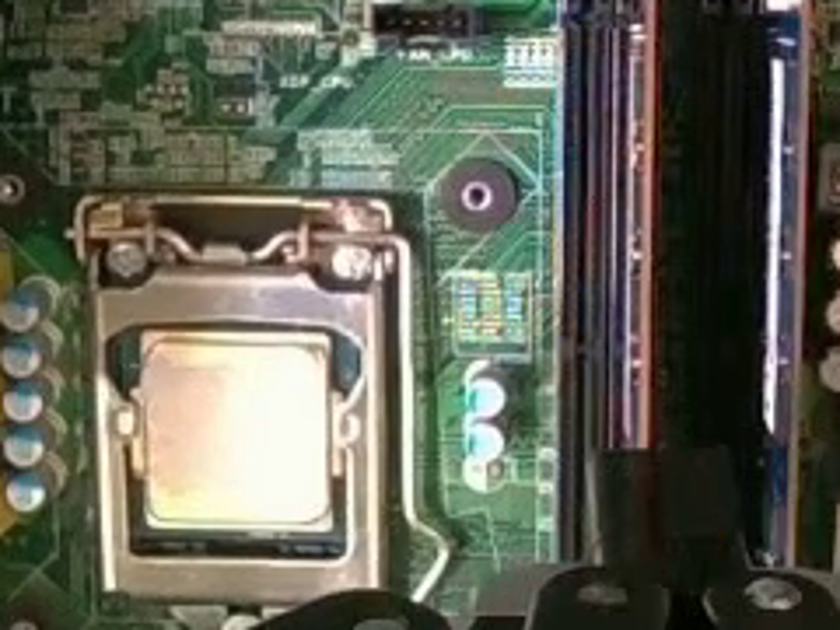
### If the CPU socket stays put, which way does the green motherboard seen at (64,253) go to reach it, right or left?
right

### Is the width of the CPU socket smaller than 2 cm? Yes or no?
no

